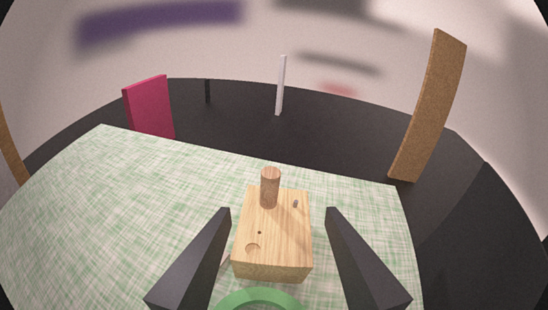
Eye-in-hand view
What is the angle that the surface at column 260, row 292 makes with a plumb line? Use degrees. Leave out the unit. 90
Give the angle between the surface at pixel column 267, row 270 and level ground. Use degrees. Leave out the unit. 90
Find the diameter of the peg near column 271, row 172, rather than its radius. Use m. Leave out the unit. 0.022
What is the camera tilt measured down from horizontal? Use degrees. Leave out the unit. 34
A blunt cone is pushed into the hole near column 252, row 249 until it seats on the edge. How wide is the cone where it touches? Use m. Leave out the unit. 0.016
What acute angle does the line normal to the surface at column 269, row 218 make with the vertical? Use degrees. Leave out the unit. 0
